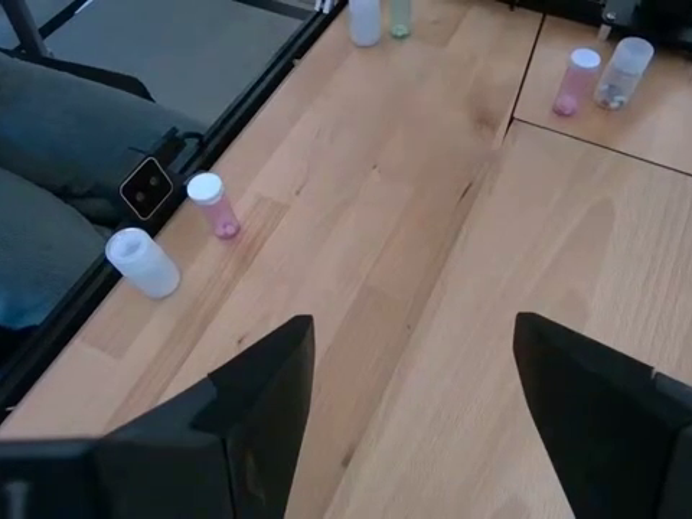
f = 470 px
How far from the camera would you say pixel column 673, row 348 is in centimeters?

~28.9 cm

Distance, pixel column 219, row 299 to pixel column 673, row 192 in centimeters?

~37.7 cm

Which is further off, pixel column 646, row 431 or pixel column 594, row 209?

pixel column 594, row 209

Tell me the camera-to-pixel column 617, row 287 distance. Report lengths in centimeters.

~31.3 cm

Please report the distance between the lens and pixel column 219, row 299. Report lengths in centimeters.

~38.8 cm

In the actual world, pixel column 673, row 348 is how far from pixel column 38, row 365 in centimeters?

~46.3 cm

